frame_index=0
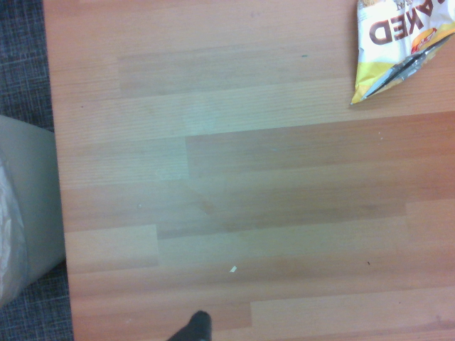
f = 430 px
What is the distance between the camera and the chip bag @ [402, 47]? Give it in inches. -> about 15.5 inches
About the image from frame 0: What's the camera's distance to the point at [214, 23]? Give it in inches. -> about 16.3 inches
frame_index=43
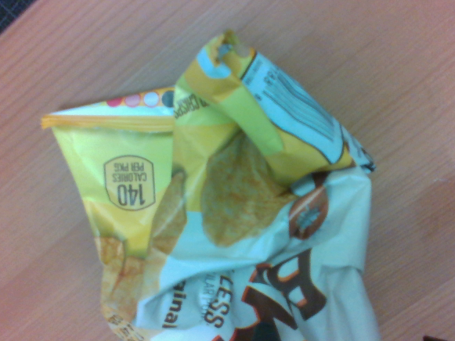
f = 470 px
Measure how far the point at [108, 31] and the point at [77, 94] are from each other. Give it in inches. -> about 0.9 inches
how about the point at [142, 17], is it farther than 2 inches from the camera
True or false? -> true
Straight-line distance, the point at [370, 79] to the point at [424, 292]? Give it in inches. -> about 2.8 inches
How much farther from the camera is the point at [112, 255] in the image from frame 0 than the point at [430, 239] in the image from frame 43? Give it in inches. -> 10.0 inches
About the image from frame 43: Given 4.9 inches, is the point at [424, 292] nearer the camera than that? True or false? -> false
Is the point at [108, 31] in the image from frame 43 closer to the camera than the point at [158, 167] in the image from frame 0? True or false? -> true
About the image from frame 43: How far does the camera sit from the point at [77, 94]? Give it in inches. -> about 6.0 inches
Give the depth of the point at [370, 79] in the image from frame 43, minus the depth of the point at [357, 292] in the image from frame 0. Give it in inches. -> -10.2 inches
